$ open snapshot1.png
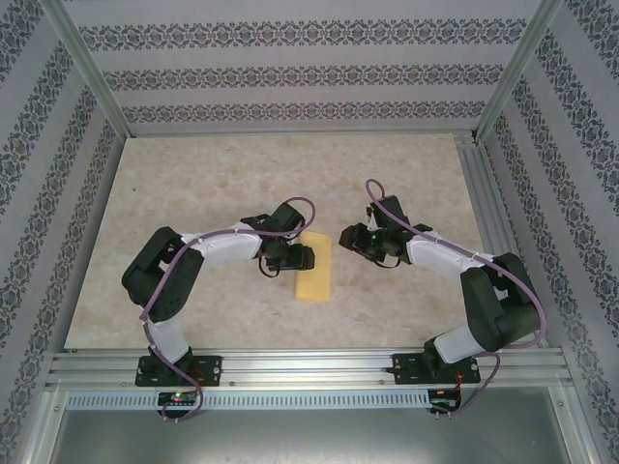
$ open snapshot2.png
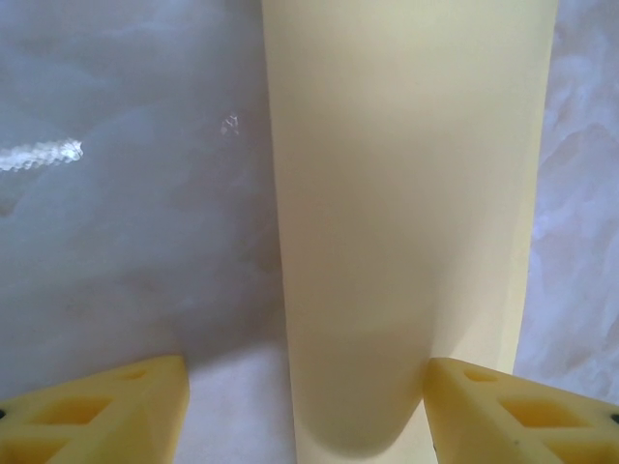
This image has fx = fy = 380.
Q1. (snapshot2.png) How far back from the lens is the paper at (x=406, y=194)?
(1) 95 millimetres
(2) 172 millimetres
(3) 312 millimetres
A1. 1

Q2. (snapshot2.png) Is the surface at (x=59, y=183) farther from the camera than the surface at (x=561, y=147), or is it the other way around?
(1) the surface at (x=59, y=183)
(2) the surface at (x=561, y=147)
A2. 2

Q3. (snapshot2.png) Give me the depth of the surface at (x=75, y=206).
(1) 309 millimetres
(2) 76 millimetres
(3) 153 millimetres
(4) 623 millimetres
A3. 2

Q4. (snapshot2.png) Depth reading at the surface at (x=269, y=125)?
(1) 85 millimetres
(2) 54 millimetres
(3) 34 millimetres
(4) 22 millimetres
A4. 1

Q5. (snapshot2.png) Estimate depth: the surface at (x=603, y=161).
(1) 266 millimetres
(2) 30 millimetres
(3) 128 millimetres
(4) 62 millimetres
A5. 3

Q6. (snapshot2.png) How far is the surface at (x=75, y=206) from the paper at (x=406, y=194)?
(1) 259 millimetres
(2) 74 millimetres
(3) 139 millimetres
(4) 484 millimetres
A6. 2

